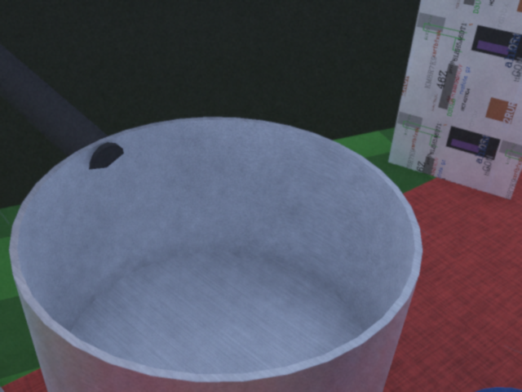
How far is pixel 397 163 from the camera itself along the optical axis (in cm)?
47.8

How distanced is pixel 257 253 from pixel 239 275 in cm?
2.1

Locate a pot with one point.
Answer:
(207, 255)

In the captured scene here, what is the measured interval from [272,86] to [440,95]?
1.461 feet

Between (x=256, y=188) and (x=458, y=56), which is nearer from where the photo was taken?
(x=256, y=188)

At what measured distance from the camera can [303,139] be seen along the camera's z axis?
0.327 m

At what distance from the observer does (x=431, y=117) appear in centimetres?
44.5

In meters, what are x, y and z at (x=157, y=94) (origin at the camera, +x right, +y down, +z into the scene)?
(-0.131, -0.128, 0.791)

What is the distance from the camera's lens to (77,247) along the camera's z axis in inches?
12.57

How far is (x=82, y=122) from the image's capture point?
318 millimetres

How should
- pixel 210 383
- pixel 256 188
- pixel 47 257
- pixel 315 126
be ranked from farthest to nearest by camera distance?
pixel 315 126
pixel 256 188
pixel 47 257
pixel 210 383

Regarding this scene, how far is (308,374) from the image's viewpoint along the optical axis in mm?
207

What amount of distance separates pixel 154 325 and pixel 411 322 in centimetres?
14.2

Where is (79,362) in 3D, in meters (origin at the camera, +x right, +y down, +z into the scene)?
(-0.062, 0.056, 0.212)

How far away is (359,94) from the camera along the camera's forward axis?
93.3cm

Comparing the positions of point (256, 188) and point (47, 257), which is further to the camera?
point (256, 188)

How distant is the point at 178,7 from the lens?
0.738m

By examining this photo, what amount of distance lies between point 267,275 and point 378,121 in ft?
2.157
